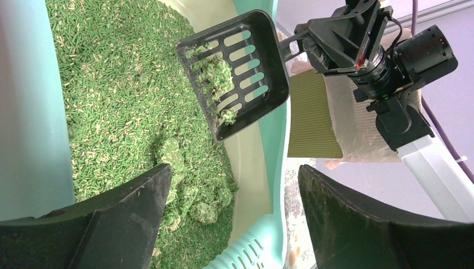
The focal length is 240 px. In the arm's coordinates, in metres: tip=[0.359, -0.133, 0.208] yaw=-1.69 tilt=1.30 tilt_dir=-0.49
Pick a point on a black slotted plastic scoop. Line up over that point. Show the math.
Black slotted plastic scoop: at (269, 89)
Spot straight below the gripper: (100, 179)
Gap right in the image ≈ 0.108 m
Gap up in the image ≈ 0.104 m
Image right, in the arm's axes = (cos(yaw), sin(yaw)) = (cos(-1.69), sin(-1.69)) = (-0.119, -0.993)
Image up, in the arm's axes = (-sin(yaw), cos(yaw)) = (0.993, -0.119)
Move = gap right × image right + gap up × image up = 0.108 × (-0.119, -0.993) + 0.104 × (0.993, -0.119) = (0.090, -0.120) m
New position = tip + move = (0.359, -0.133) + (0.090, -0.120) = (0.449, -0.253) m
Distance to move = √(0.090² + (-0.120)²) = 0.150 m
Lined up to begin with (within 0.02 m)? 0.150 ≥ 0.02, so no
